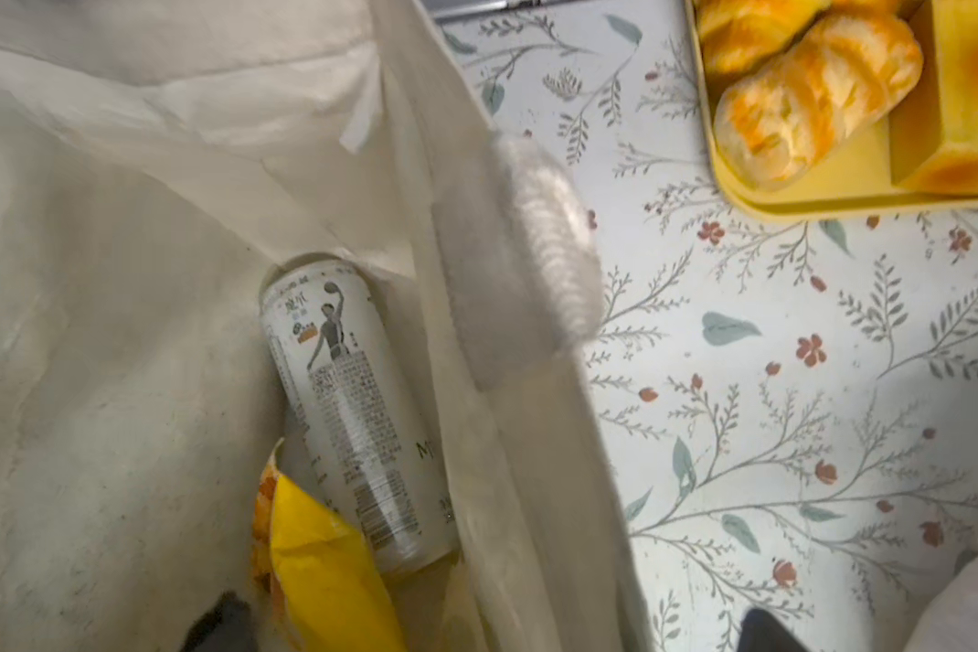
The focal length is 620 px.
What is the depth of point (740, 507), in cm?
31.9
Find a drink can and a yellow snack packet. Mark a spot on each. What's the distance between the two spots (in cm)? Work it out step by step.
Drink can: at (354, 410), depth: about 28.8 cm
Yellow snack packet: at (345, 609), depth: about 21.6 cm
Gap in the image plane: about 5.4 cm
Depth gap = 28.8 - 21.6 = 7.2 cm
Straight-line distance = sqrt(gap in the image plane^2 + depth gap^2) = sqrt(5.4^2 + 7.2^2) = 9.0 cm
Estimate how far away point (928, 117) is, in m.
0.33
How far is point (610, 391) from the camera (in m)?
0.34
